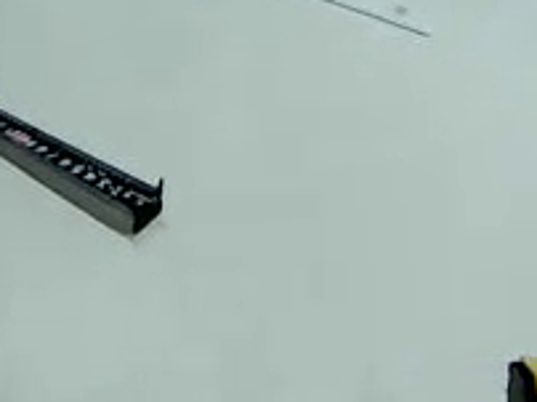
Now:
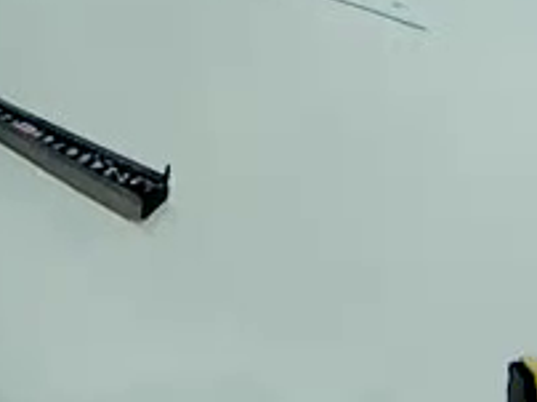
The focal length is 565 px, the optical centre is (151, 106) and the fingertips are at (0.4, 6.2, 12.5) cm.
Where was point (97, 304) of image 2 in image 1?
[86, 319]
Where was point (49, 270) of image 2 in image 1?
[39, 283]
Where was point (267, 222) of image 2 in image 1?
[262, 235]
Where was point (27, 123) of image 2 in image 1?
[21, 132]
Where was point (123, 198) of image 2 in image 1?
[115, 211]
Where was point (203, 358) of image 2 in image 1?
[193, 374]
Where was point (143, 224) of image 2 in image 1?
[134, 238]
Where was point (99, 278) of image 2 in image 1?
[92, 289]
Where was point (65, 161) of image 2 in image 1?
[57, 171]
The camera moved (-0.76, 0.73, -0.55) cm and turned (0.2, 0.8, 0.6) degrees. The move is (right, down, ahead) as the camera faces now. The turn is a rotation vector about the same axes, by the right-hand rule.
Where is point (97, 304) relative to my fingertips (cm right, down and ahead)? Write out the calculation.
Same point in image 1: (86, 319)
Lens distortion: too large to triangulate
Depth ~ 26.4 cm
Right of the camera ~ -2.7 cm
Down from the camera ~ 9.7 cm
Offset = (right, down, depth) - fingertips = (-2.7, 9.7, 26.4) - (0.4, 6.2, 12.5) = (-3.1, 3.5, 13.9) cm
Would the fingertips close on that exact spot? no
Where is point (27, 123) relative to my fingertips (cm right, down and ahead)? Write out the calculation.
Same point in image 1: (21, 132)
Lens distortion: small
With the camera's turn undone = (21, 132) rotated by (-0.2, -0.8, -0.6) degrees = (13, 135)
Shift in x = 13 - 27 = -14 px
Pixels from centre = 13 - 151 = -138 px
Depth = (focal length * move right - pixels from centre * move ahead) / shift = (565 * (-0.76) - (-138) * (-0.55)) / (-14) = (-429.4 - 75.9) / (-14) = -505.3 / (-14) = 36.1 cm
Right of the camera = (x - centre x) * depth / focal length = (27 - 151) * 36.1 / 565 = -7.9 cm
Down from the camera = (y - centre y) * depth / focal length = (123 - 106) * 36.1 / 565 = 1.1 cm
Offset = (right, down, depth) - fingertips = (-7.9, 1.1, 36.1) - (0.4, 6.2, 12.5) = (-8.3, -5.1, 23.6) cm
Would the fingertips close on that exact spot? no
